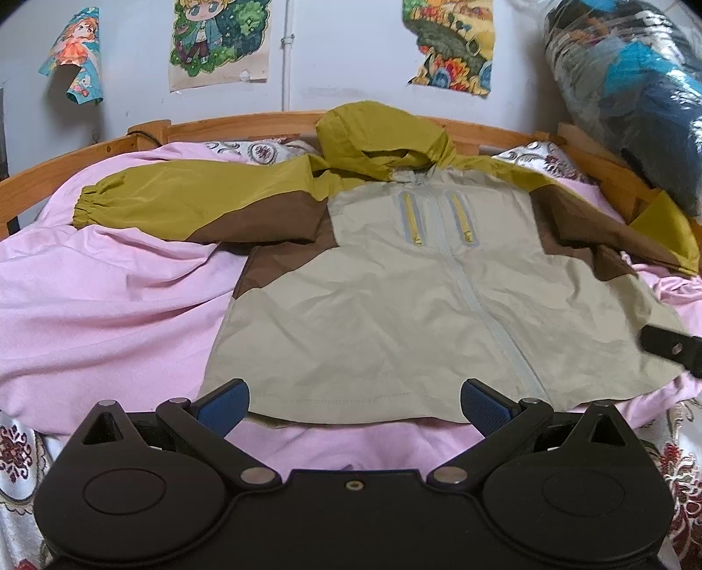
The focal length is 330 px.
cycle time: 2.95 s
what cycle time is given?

The cycle time is 2.95 s.

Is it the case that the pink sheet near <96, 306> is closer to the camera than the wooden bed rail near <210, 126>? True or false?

True.

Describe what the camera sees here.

A jacket is spread out on a bed in front of a black two-jaw gripper, with cartoon-style pictures on the wall behind.

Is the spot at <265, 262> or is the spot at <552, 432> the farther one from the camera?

The spot at <265, 262>.

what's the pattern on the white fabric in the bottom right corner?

dark red floral print

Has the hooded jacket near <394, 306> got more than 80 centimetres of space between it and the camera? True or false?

False.

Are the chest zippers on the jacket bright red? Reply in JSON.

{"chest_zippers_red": false, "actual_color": "yellow"}

